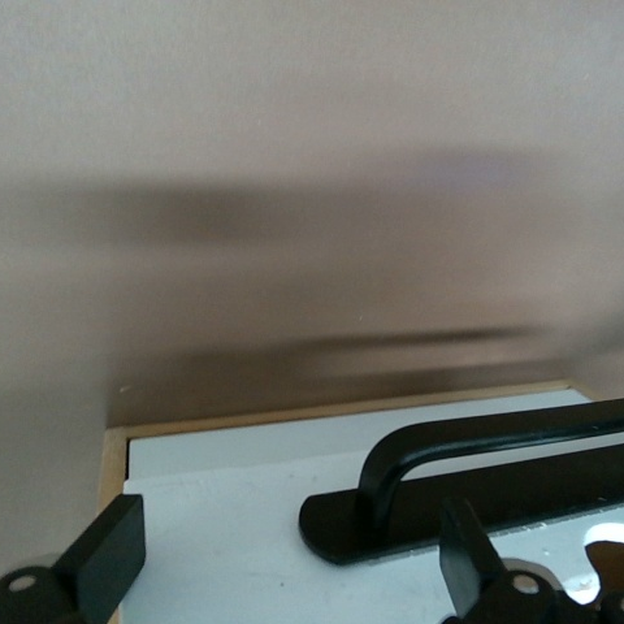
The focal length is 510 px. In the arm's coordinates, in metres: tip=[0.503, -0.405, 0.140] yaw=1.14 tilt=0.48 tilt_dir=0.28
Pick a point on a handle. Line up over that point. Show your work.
Handle: pixel (423, 442)
Where the gripper would land: (224, 327)
Offset right in the image: about 0.051 m
Offset up in the image: about 0.006 m (measured in the arm's xy plane; from this camera angle, the point appears below the landing spot)
Image right, in the arm's axes = (cos(yaw), sin(yaw)) = (cos(1.14), sin(1.14)) = (0.418, 0.909)
Image up, in the arm's axes = (-sin(yaw), cos(yaw)) = (-0.909, 0.418)
Move = offset right * image right + offset up * image up = 0.051 * (0.418, 0.909) + 0.006 * (-0.909, 0.418) = (0.016, 0.049) m
Target = tip + move = (0.503, -0.405) + (0.016, 0.049) = (0.519, -0.356) m
Distance to move = sqrt(0.016^2 + 0.049^2) = 0.052 m
Lined up before the move (within 0.02 m)? 0.052 >= 0.02, so no
